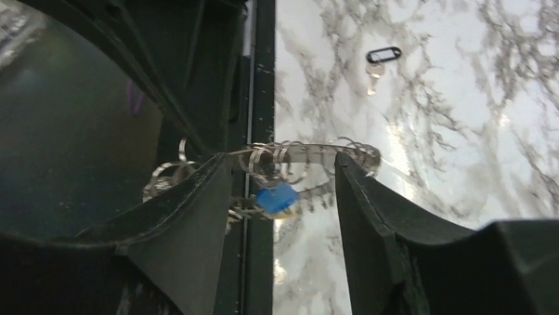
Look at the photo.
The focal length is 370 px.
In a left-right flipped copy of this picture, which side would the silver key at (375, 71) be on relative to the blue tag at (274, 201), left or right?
Left.

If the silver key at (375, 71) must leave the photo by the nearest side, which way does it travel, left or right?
Right.

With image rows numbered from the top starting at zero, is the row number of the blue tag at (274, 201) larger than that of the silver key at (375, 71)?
Yes.

